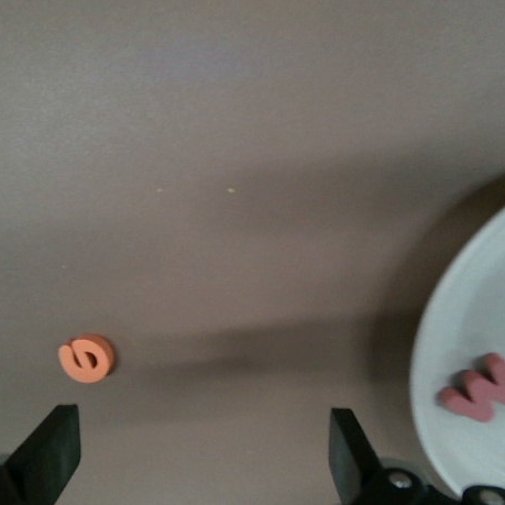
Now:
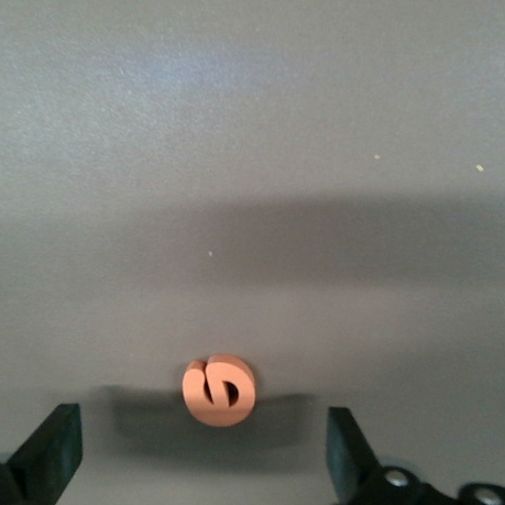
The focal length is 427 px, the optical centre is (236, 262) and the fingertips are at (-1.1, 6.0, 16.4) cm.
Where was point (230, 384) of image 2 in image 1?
[90, 354]
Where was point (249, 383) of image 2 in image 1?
[102, 352]
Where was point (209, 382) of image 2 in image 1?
[76, 353]
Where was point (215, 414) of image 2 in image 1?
[84, 374]
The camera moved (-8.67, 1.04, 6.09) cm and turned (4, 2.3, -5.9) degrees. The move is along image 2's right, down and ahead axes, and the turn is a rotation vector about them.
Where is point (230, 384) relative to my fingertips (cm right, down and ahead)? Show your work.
Same point in image 1: (90, 354)
Lens distortion: small
Corrected for the turn = (90, 354) rotated by (-4, -2.3, 5.9) degrees = (57, 370)
Shift in x = 57 - 230 = -173 px
Pixels from centre = 57 - 236 = -179 px
Depth = (focal length * move right - pixels from centre * move ahead) / shift = (427 * (-8.67) - (-179) * 6.09) / (-173) = (-3702.09 - (-1090.11)) / (-173) = -2611.98 / (-173) = 15.1 cm
Right of the camera = (x - centre x) * depth / focal length = (230 - 236) * 15.1 / 427 = -0.2 cm
Down from the camera = (y - centre y) * depth / focal length = (384 - 262) * 15.1 / 427 = 4.3 cm
From the fingertips = (right, down, depth) - fingertips = (-0.2, 4.3, 15.1) - (-1.1, 6.0, 16.4) = (0.9, -1.7, -1.3) cm
Between the fingers? maybe
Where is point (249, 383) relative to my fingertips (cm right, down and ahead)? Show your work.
Same point in image 1: (102, 352)
Lens distortion: small
Corrected for the turn = (102, 352) rotated by (-4, -2.3, 5.9) degrees = (70, 369)
Shift in x = 70 - 249 = -179 px
Pixels from centre = 70 - 236 = -166 px
Depth = (focal length * move right - pixels from centre * move ahead) / shift = (427 * (-8.67) - (-166) * 6.09) / (-179) = (-3702.09 - (-1010.94)) / (-179) = -2691.15 / (-179) = 15.0 cm
Right of the camera = (x - centre x) * depth / focal length = (249 - 236) * 15.0 / 427 = 0.5 cm
Down from the camera = (y - centre y) * depth / focal length = (383 - 262) * 15.0 / 427 = 4.3 cm
From the fingertips = (right, down, depth) - fingertips = (0.5, 4.3, 15.0) - (-1.1, 6.0, 16.4) = (1.6, -1.7, -1.4) cm
Between the fingers? no
